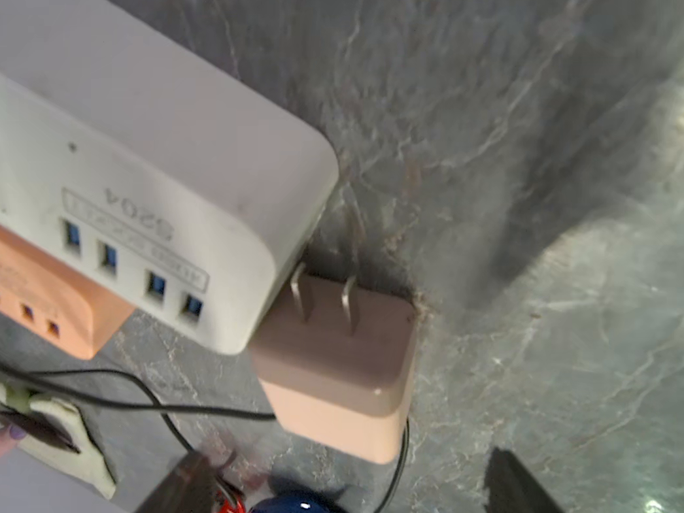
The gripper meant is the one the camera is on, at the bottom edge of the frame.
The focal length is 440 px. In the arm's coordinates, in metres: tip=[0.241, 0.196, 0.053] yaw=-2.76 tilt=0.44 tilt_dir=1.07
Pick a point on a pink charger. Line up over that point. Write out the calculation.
Pink charger: pixel (340, 370)
Going straight down, the gripper lands at: (373, 401)
Offset right in the image ~ -0.010 m
Offset up in the image ~ 0.004 m
Image right, in the arm's axes = (cos(yaw), sin(yaw)) = (cos(-2.76), sin(-2.76)) = (-0.928, -0.372)
Image up, in the arm's axes = (-sin(yaw), cos(yaw)) = (0.372, -0.928)
Move = offset right * image right + offset up * image up = -0.010 * (-0.928, -0.372) + 0.004 * (0.372, -0.928) = (0.011, 0.000) m
Target = tip + move = (0.241, 0.196) + (0.011, 0.000) = (0.252, 0.196) m
Length of the move = sqrt(0.011**2 + 0.000**2) = 0.011 m
Lined up before moving (within 0.02 m)? 0.011 < 0.02, so yes
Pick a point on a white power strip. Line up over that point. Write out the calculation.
White power strip: pixel (95, 166)
Going straight down, the gripper lands at: (373, 401)
Offset right in the image ~ -0.056 m
Offset up in the image ~ 0.055 m
Image right, in the arm's axes = (cos(yaw), sin(yaw)) = (cos(-2.76), sin(-2.76)) = (-0.928, -0.372)
Image up, in the arm's axes = (-sin(yaw), cos(yaw)) = (0.372, -0.928)
Move = offset right * image right + offset up * image up = -0.056 * (-0.928, -0.372) + 0.055 * (0.372, -0.928) = (0.072, -0.030) m
Target = tip + move = (0.241, 0.196) + (0.072, -0.030) = (0.313, 0.166) m
Length of the move = sqrt(0.072**2 + (-0.030)**2) = 0.078 m
Lined up before moving (within 0.02 m)? 0.078 >= 0.02, so no
